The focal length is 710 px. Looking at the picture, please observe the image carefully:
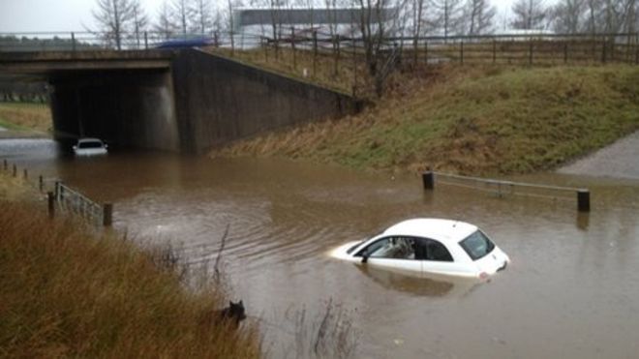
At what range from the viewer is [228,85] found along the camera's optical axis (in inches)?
1578

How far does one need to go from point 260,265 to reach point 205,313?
21.2ft

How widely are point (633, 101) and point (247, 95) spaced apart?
1986 centimetres

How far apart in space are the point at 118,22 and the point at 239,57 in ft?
97.3

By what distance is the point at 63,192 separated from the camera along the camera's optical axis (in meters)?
21.8

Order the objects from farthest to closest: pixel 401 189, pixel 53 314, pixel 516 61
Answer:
pixel 516 61 → pixel 401 189 → pixel 53 314

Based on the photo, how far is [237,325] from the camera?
945cm

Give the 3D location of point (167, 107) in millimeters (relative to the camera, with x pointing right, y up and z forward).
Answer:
(-9217, 4330, 42781)

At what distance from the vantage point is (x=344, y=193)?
25.5 metres

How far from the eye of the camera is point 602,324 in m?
11.7

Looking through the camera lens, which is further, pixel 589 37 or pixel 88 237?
pixel 589 37

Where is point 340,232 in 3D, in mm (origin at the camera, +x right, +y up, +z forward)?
(562, -1439, 19125)

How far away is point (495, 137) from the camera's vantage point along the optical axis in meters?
29.8

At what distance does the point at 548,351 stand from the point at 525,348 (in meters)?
0.34

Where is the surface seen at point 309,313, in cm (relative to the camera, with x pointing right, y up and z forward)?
(-18, -237, 1258)

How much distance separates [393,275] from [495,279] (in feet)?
6.67

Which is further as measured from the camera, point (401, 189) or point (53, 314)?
point (401, 189)

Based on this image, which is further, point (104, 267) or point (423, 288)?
point (423, 288)

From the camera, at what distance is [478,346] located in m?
10.9

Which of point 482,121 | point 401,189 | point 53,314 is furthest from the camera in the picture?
point 482,121

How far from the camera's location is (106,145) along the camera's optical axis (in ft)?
158

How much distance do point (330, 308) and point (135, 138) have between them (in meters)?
39.4

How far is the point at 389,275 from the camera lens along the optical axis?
14609 mm
